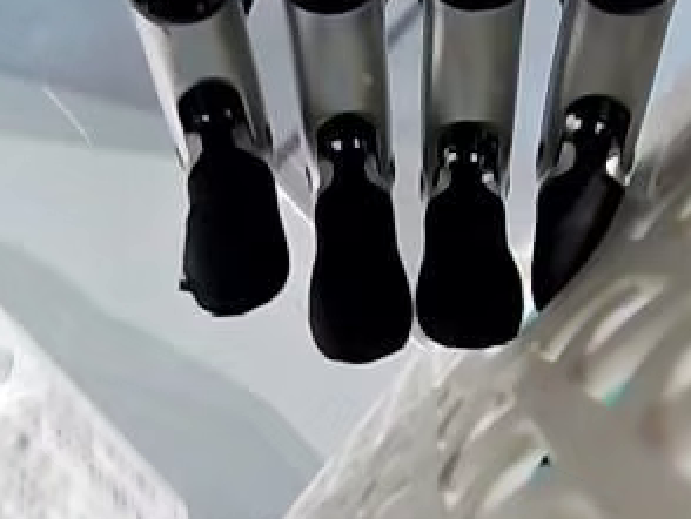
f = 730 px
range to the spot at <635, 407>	7.7 cm
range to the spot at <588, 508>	7.1 cm
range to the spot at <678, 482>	6.7 cm
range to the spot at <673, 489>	6.6 cm
